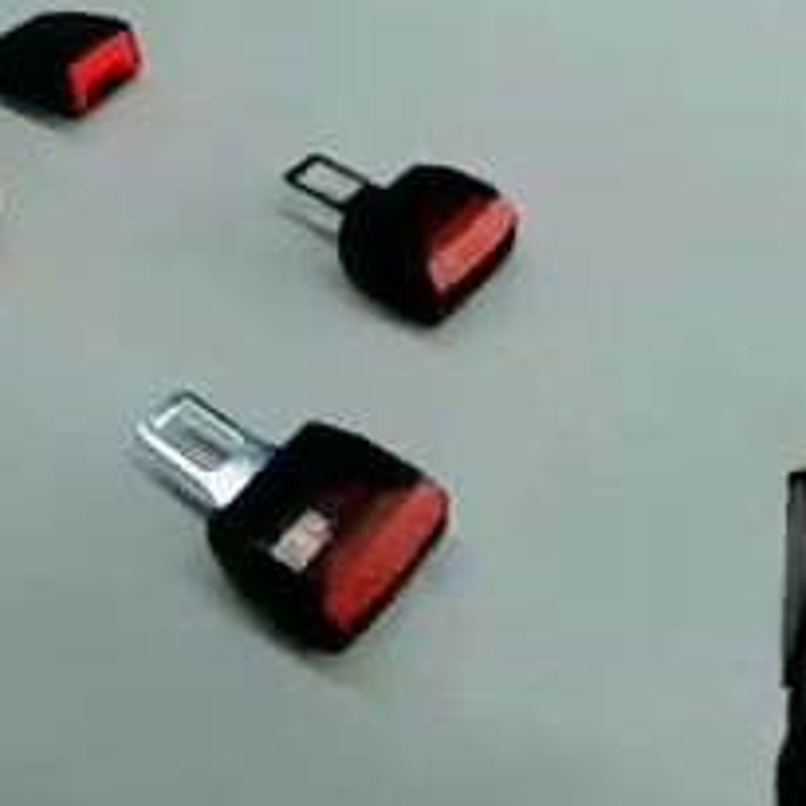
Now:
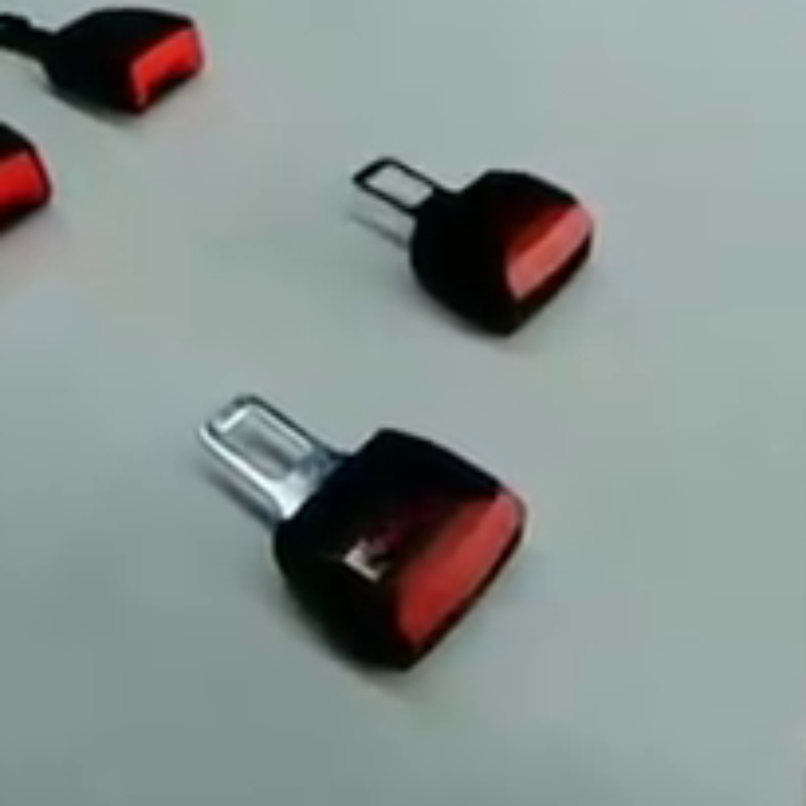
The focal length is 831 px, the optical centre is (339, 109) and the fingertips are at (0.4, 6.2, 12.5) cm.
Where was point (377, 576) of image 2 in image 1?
[303, 563]
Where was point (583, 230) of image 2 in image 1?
[507, 222]
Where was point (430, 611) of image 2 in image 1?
[356, 596]
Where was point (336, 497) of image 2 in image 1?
[266, 488]
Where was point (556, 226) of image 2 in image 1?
[479, 218]
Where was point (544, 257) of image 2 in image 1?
[467, 250]
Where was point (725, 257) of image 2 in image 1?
[655, 244]
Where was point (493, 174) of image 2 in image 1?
[418, 169]
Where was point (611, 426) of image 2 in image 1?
[537, 414]
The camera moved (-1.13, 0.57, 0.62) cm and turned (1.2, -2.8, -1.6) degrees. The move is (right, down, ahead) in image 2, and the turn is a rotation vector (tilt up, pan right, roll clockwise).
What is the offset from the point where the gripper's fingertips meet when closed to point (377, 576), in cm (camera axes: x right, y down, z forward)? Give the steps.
Same point in image 1: (303, 563)
Lens distortion: too large to triangulate
Estimated depth ≈ 16.3 cm
Right of the camera ≈ 0.8 cm
Down from the camera ≈ 10.3 cm
Offset = (right, down, depth) - fingertips = (0.8, 10.3, 16.3) - (0.4, 6.2, 12.5) = (0.4, 4.1, 3.8) cm
Between the fingers? no
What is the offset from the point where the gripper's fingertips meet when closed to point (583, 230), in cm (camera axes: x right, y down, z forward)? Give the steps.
Same point in image 1: (507, 222)
Lens distortion: too large to triangulate
Estimated depth ≈ 26.5 cm
Right of the camera ≈ 8.1 cm
Down from the camera ≈ 4.0 cm
Offset = (right, down, depth) - fingertips = (8.1, 4.0, 26.5) - (0.4, 6.2, 12.5) = (7.7, -2.2, 14.0) cm
Between the fingers? no
